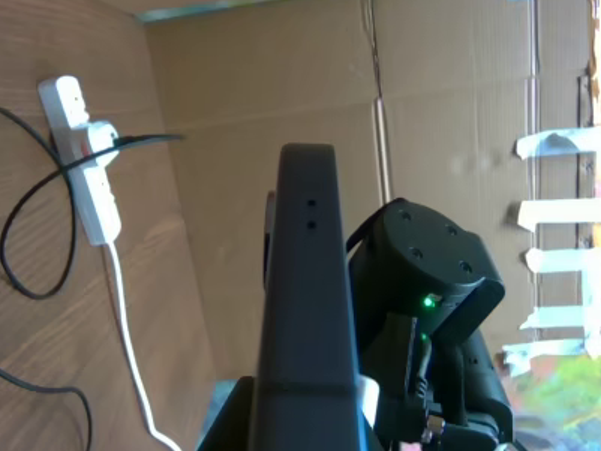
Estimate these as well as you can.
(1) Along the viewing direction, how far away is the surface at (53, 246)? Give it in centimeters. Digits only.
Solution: 52.4
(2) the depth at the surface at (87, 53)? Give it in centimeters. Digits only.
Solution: 68.3
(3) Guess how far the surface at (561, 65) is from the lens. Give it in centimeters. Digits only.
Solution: 98.0
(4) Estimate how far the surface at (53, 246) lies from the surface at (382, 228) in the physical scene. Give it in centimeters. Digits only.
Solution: 42.6
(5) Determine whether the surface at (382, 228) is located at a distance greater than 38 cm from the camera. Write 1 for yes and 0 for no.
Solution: 0
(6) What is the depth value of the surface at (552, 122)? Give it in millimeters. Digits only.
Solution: 1008
